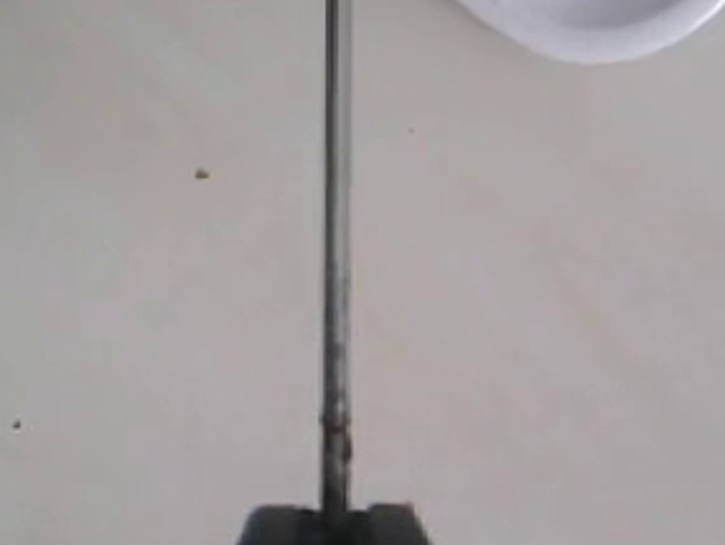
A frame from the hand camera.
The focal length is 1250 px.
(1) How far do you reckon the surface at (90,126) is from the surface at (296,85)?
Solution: 54 millimetres
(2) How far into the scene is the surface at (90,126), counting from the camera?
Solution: 298 millimetres
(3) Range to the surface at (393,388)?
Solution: 272 millimetres
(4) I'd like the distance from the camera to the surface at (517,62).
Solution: 263 millimetres
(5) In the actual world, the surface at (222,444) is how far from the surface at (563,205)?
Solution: 94 millimetres
